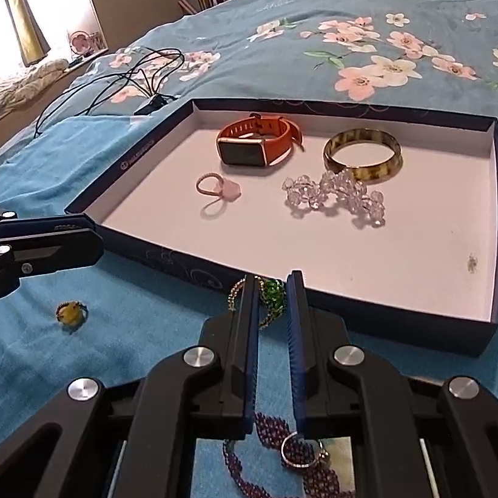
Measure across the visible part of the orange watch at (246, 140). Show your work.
Physical span ≈ 7.4 cm
Edges: (216, 140), (302, 140)
Apparent span = 302 - 216 = 86 px
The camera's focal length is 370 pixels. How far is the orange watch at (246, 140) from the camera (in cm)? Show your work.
Distance from the camera = focal length * physical span / apparent span = 370 * 7.4 / 86 = 31.8 cm
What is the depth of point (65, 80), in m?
2.023
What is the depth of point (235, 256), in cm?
23.5
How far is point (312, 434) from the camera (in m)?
0.067
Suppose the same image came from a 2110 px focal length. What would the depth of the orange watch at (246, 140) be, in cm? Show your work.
Distance from the camera = focal length * physical span / apparent span = 2110 * 7.4 / 86 = 181.6 cm
